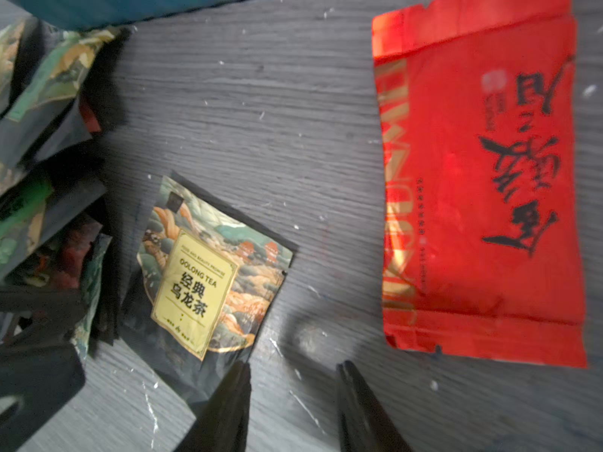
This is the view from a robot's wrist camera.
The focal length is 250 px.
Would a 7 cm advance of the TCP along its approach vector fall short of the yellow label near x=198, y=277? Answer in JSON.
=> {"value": false}
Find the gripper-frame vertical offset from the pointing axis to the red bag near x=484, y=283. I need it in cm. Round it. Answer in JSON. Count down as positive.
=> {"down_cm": -4}
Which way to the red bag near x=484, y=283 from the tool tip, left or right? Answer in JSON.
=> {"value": "right"}
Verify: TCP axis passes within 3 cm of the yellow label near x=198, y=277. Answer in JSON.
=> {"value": false}
